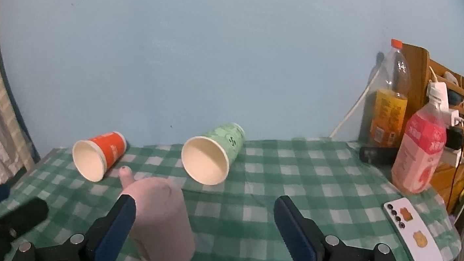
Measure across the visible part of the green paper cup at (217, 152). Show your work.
Physical size ≈ 7.6 cm
Edges: (190, 139), (233, 160)
Size in the image = √((233 - 190)² + (160 - 139)²) = 48 px
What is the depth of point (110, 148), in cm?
37.4
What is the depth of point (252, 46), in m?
0.350
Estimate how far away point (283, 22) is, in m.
0.316
